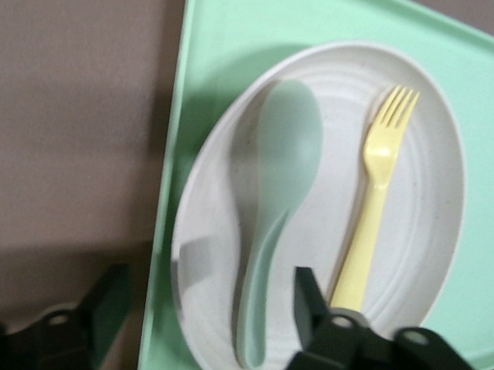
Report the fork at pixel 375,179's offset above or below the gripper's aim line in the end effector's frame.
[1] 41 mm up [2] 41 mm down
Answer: 1
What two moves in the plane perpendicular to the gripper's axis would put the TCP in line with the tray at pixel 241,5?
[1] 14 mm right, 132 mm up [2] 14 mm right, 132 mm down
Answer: 1
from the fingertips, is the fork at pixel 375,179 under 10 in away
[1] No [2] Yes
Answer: 2
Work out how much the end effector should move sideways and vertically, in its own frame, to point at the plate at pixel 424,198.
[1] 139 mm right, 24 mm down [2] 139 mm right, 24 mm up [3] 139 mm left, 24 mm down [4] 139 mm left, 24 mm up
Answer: 2
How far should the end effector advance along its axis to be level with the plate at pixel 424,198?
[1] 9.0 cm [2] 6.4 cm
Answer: 1
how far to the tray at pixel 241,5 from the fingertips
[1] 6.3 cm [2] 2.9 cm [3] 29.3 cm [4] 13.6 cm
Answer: 4
